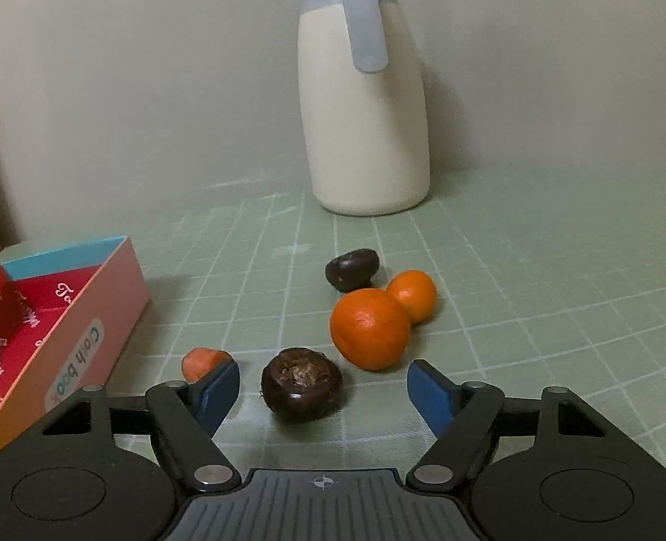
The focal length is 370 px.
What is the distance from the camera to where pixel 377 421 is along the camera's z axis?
16.3 centimetres

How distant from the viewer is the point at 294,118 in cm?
45.5

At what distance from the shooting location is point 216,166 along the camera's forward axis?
0.486 meters

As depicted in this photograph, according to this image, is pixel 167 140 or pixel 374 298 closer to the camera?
pixel 374 298

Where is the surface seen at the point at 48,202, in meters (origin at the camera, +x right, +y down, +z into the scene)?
(-0.491, -0.120, 0.509)

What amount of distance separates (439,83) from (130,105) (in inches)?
16.65

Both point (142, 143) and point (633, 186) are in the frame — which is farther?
point (142, 143)

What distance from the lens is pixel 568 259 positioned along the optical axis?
0.841 feet

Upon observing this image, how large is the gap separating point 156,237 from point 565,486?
0.439 m

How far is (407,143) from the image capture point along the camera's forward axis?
33.6 cm

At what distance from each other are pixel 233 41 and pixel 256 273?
0.320 m

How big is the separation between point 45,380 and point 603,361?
11.50 inches

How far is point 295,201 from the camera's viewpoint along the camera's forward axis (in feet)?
1.413

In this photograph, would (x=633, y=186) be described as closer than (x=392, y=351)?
No

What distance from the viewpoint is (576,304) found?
0.687 feet

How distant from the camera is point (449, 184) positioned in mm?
424

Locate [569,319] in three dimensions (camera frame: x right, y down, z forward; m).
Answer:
(0.147, 0.030, 0.199)
